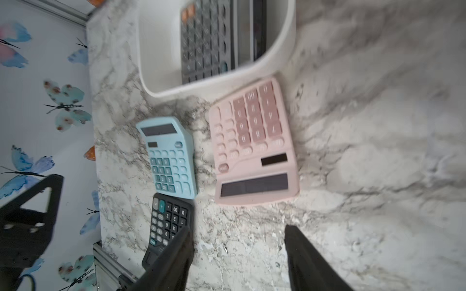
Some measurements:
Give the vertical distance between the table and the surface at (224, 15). About 2.3 cm
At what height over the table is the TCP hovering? About 14.2 cm
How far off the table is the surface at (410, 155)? About 0.0 cm
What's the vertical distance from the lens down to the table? About 22.0 cm
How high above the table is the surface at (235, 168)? About 2.5 cm
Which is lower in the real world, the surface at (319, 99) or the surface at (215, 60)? The surface at (319, 99)
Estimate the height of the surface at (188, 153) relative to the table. About 1.9 cm
